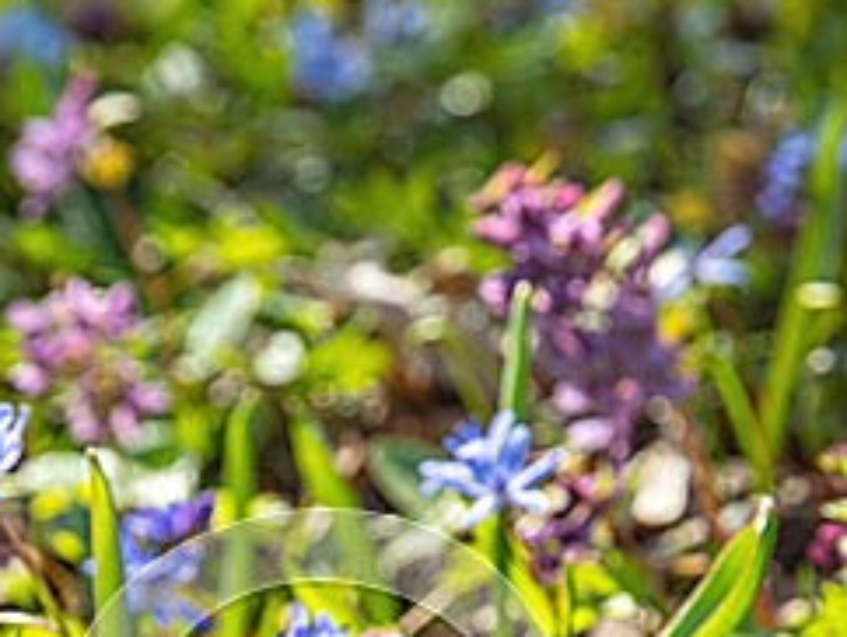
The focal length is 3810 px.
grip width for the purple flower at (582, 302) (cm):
3.0
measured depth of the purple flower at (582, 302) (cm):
64.9
